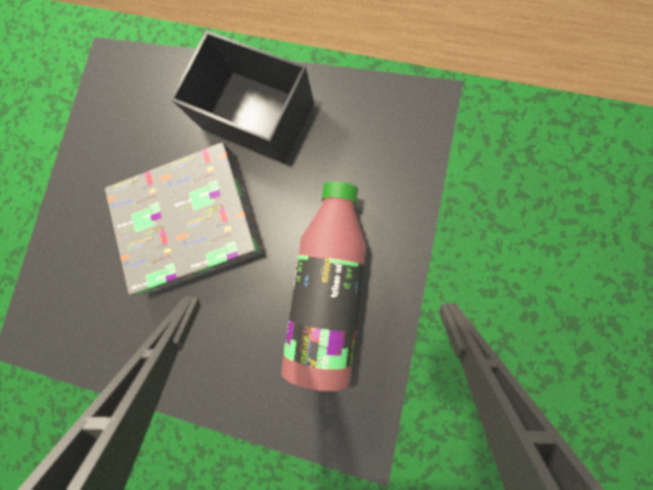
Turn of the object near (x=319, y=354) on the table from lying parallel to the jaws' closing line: 83 deg
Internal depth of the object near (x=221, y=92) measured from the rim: 52 mm
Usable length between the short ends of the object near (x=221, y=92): 93 mm
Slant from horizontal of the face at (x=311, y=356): 6 deg
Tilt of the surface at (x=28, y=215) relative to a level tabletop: 0 deg
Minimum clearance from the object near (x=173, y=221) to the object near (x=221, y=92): 10 mm
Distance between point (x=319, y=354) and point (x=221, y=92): 269 mm
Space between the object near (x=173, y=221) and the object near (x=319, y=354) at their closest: 38 mm
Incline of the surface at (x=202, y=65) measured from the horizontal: 90 deg
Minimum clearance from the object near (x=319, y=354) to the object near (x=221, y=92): 51 mm
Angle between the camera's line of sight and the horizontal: 82 deg
